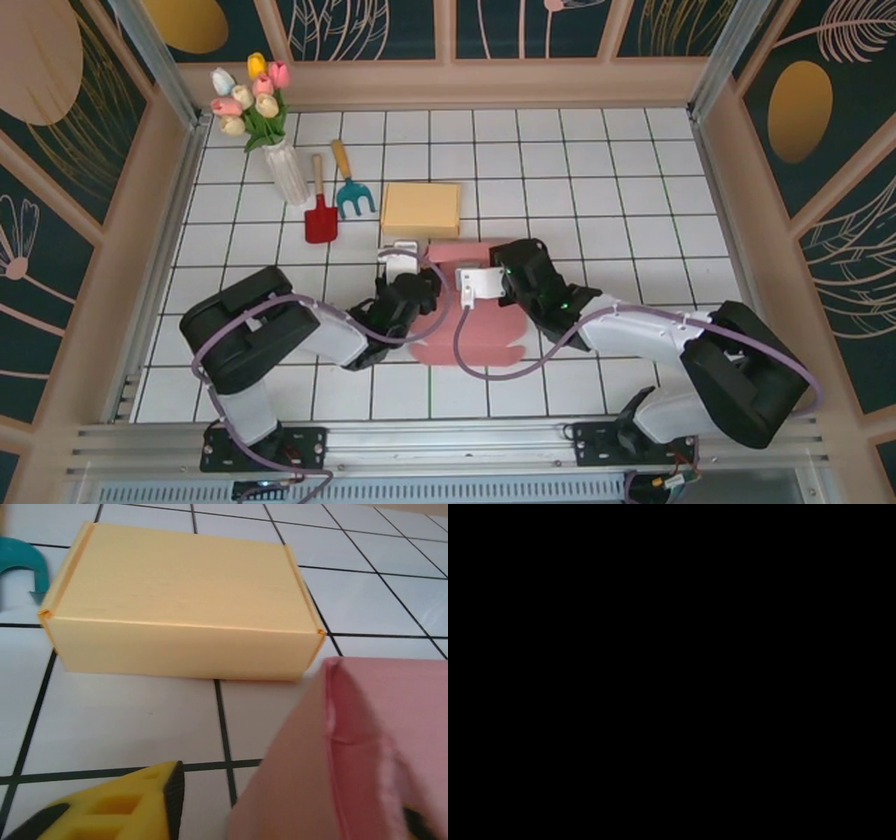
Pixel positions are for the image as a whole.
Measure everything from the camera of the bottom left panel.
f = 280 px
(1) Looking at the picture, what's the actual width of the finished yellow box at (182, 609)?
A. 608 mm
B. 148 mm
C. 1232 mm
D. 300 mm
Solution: B. 148 mm
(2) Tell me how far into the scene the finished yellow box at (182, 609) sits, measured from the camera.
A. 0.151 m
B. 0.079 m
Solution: A. 0.151 m
